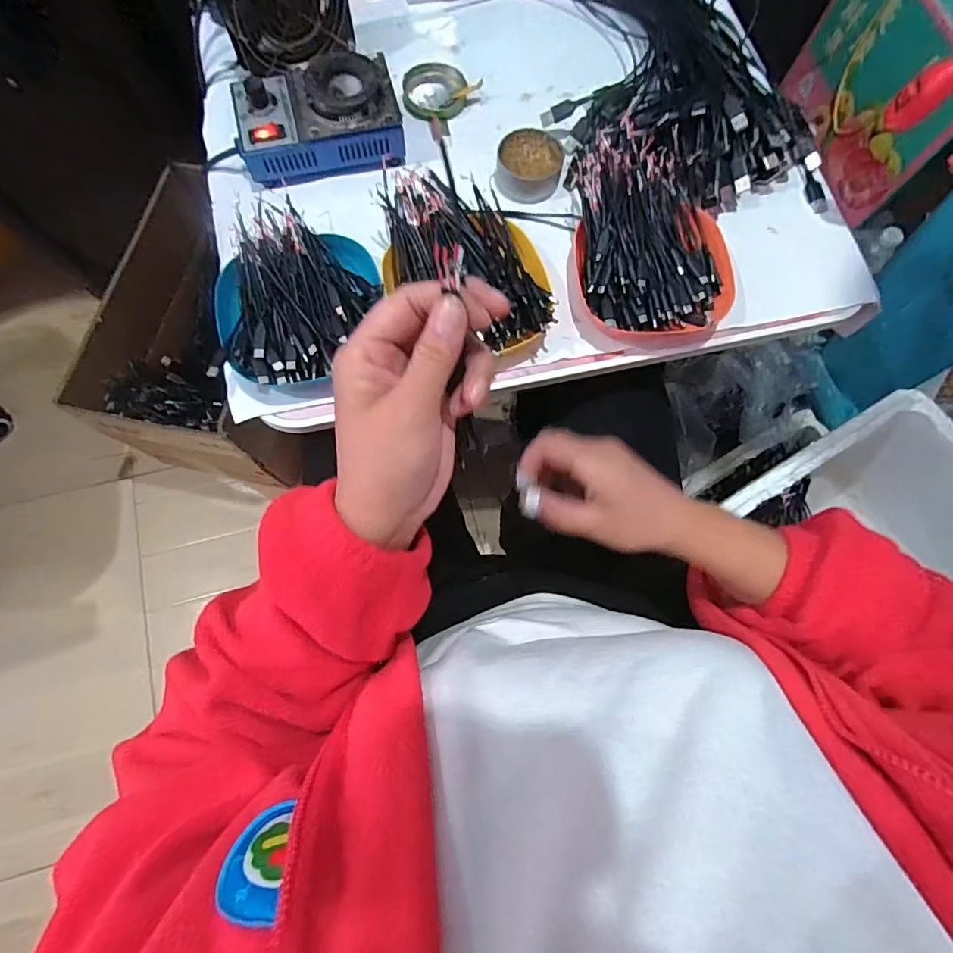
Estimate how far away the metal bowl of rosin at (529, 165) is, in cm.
49.9
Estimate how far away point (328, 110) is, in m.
0.458
